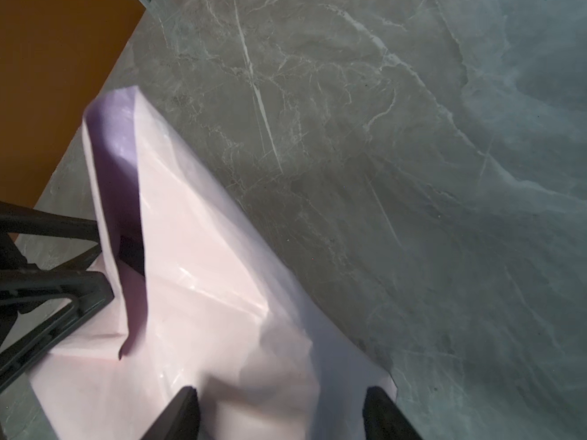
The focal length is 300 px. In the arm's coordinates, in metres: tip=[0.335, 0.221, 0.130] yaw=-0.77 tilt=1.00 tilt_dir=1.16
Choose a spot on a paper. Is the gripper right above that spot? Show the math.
Paper: at (210, 295)
Spot straight below the gripper: (278, 401)
Offset right in the picture ≈ -0.009 m
Offset up in the picture ≈ 0.027 m
Picture right, in the arm's axes = (cos(yaw), sin(yaw)) = (cos(-0.77), sin(-0.77)) = (0.718, -0.696)
Picture up, in the arm's axes = (-sin(yaw), cos(yaw)) = (0.696, 0.718)
Move = offset right × picture right + offset up × picture up = -0.009 × (0.718, -0.696) + 0.027 × (0.696, 0.718) = (0.012, 0.026) m
Target = tip + move = (0.335, 0.221) + (0.012, 0.026) = (0.347, 0.247) m
Length of the move = √(0.012² + 0.026²) = 0.029 m
Lined up (within 0.02 m)? 0.029 ≥ 0.02, so no
